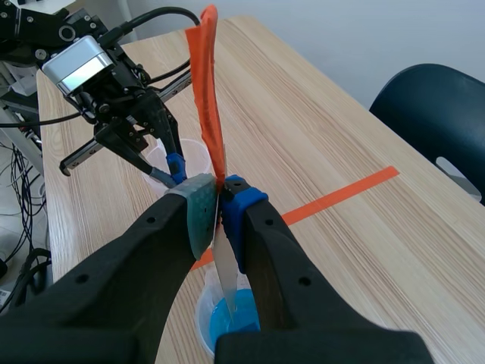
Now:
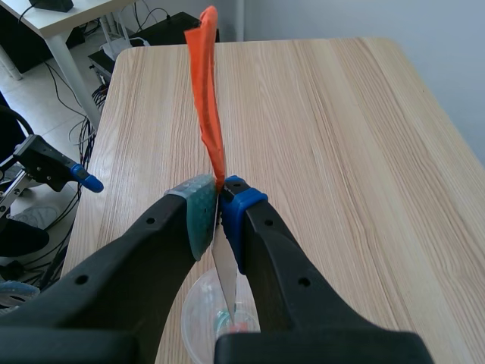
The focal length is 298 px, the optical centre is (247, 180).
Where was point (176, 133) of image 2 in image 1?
hidden
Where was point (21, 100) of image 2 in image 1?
out of view
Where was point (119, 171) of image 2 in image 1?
[69, 144]
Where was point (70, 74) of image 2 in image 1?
out of view
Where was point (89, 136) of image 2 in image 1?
[21, 172]
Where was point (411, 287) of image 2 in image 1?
[291, 147]
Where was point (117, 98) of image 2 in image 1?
[49, 101]
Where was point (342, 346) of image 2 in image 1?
on the gripper
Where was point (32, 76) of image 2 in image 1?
out of view
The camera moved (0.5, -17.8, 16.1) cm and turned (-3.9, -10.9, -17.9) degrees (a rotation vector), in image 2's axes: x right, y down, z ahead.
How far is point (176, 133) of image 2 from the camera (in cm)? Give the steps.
Match in image 1: hidden, so can't triangulate
Estimated depth ≈ 48.9 cm
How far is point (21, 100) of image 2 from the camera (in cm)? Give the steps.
Match in image 1: out of view, so can't triangulate
Estimated depth ≈ 155.5 cm
